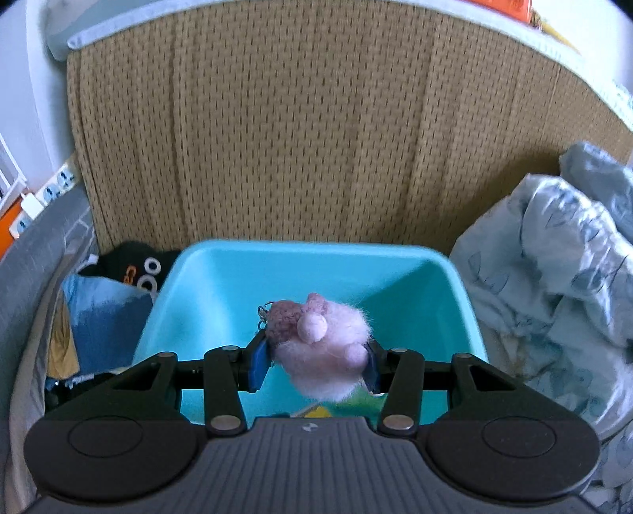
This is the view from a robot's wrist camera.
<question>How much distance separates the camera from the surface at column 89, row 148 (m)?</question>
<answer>about 0.337 metres</answer>
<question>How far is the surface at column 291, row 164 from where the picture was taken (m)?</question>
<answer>about 0.387 metres</answer>
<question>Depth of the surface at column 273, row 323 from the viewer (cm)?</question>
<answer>about 12.9 centimetres</answer>
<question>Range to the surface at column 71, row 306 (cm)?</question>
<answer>about 28.3 centimetres</answer>
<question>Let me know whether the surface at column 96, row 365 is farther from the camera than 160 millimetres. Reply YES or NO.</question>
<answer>YES</answer>
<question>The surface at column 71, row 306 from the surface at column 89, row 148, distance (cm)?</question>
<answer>about 24.5 centimetres</answer>
